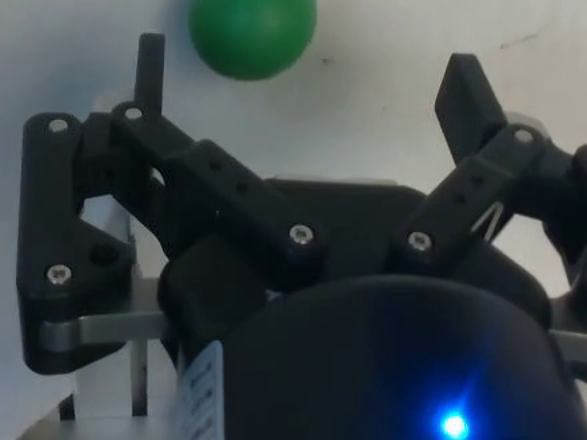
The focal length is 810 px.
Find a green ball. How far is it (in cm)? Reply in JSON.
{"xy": [251, 23], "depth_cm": 25.3}
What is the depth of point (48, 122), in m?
0.179
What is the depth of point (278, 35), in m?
0.255
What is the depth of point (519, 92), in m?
0.326
